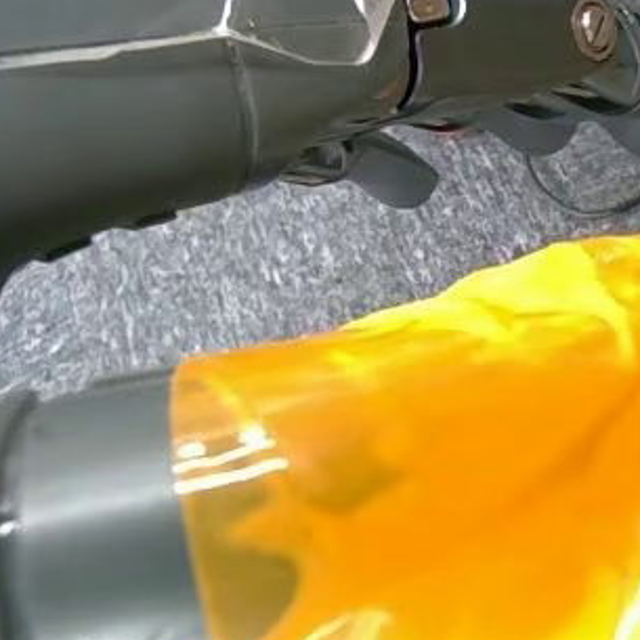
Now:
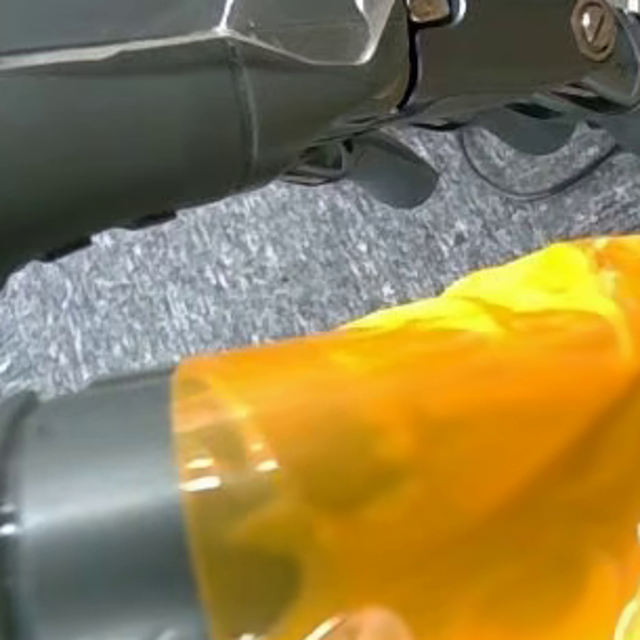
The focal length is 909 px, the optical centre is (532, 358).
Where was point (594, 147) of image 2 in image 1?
out of view
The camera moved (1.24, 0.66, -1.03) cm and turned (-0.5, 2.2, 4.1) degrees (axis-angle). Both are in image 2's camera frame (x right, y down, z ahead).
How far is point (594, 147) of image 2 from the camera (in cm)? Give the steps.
In image 1: out of view, so can't triangulate
Estimated depth ≈ 64.0 cm
